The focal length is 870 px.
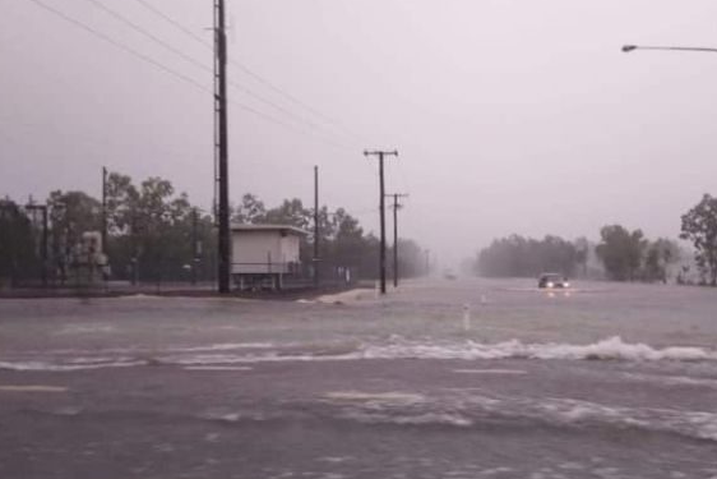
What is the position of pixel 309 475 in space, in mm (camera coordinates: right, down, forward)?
(-352, 1692, 6235)

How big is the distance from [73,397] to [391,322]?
1199cm

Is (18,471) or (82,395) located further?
(82,395)

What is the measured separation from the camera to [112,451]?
6997mm

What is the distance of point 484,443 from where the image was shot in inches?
286

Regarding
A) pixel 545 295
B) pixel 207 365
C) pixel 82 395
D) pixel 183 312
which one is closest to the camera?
pixel 82 395

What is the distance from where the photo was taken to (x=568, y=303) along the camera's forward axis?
3470cm

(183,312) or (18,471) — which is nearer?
(18,471)

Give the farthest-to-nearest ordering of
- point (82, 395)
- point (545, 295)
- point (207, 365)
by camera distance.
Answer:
point (545, 295) → point (207, 365) → point (82, 395)

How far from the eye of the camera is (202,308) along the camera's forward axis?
997 inches

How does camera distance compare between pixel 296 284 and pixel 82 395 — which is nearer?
pixel 82 395

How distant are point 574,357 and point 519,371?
6.69ft

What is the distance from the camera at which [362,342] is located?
1561cm

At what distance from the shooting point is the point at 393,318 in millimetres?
22508

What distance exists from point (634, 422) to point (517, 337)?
336 inches

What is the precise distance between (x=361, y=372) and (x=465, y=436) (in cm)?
427

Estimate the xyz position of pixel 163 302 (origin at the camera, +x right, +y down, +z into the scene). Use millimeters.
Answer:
(-6016, 1934, 26969)

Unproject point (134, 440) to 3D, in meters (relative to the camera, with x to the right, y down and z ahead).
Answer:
(-1.90, 1.70, 7.42)

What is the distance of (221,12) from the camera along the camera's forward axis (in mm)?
35855

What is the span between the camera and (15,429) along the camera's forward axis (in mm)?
7853

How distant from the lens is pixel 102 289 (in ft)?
150

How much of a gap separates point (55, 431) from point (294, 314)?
15.7 m

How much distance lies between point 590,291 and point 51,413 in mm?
52466
